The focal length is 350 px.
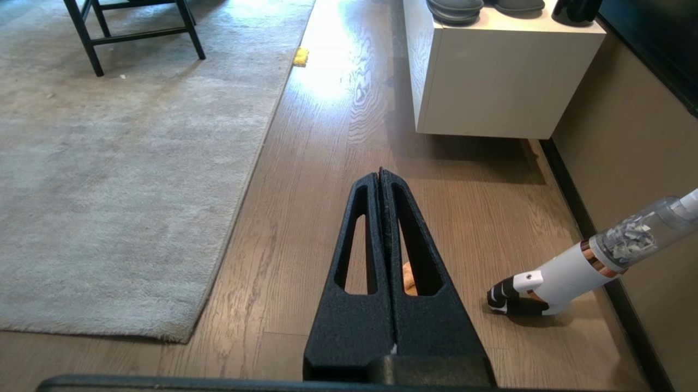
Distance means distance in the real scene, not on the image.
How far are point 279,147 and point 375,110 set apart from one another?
381 millimetres

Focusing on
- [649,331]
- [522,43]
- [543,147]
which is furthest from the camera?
[543,147]

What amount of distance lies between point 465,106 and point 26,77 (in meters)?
1.664

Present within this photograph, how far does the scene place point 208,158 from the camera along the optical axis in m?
1.071

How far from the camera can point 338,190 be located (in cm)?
99.3

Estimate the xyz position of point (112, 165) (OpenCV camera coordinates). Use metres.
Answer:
(-0.703, -0.094, 1.045)

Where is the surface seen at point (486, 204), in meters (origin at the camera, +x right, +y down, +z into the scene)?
(0.392, 0.022, 0.966)

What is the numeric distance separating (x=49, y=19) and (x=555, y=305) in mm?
2442

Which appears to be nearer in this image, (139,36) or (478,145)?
(478,145)

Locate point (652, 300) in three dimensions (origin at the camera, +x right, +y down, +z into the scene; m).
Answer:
(0.613, 0.209, 0.675)

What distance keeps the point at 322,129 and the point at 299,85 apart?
300 mm

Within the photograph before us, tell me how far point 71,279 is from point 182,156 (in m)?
0.439

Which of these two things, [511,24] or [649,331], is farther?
[511,24]

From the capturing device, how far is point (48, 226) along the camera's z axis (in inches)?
35.19

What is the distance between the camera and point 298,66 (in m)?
1.466

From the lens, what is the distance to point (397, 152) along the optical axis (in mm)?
1109

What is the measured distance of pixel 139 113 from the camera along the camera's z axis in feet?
4.010

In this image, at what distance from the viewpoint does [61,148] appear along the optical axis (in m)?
1.095

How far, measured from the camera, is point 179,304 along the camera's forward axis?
0.752 meters

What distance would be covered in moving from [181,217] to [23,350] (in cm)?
40.1

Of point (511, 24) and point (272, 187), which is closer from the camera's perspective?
point (511, 24)

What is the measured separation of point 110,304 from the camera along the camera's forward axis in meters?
0.754

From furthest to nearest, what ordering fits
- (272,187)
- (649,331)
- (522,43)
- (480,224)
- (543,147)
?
1. (543,147)
2. (272,187)
3. (480,224)
4. (522,43)
5. (649,331)
